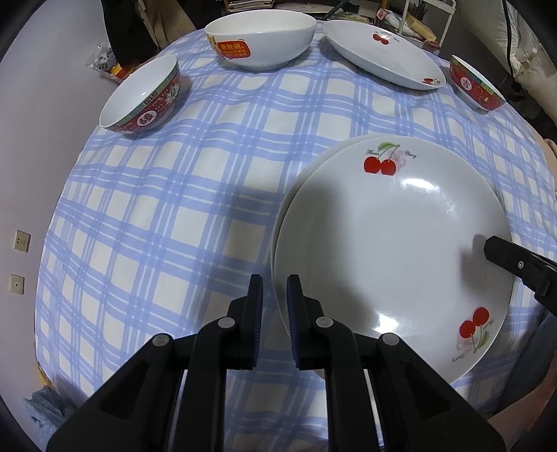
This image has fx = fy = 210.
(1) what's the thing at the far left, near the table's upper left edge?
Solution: a white bowl with a red patterned outside
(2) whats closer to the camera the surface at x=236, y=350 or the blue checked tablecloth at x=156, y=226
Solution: The surface at x=236, y=350.
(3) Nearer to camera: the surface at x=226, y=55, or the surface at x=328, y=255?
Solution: The surface at x=328, y=255.
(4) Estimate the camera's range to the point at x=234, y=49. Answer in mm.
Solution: Approx. 167 mm.
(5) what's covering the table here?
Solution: a blue and white checked tablecloth
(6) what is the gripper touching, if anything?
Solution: a white oval plate with cherries on it
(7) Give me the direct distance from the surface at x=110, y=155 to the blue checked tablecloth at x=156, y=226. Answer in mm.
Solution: Approx. 145 mm.
